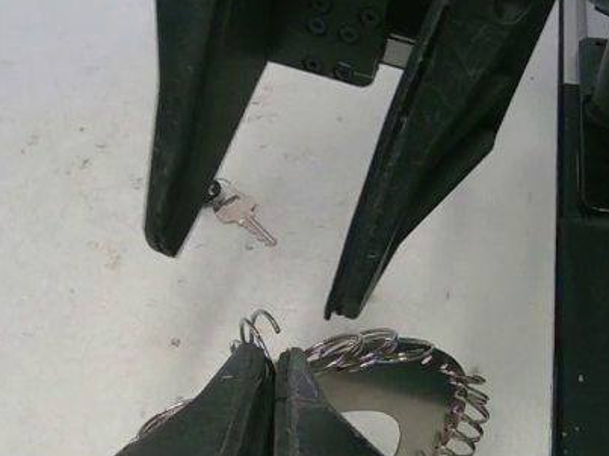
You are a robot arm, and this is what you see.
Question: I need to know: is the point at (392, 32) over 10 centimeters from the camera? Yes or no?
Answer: yes

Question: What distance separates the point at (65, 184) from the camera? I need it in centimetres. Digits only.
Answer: 44.9

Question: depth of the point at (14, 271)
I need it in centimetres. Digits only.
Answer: 39.3

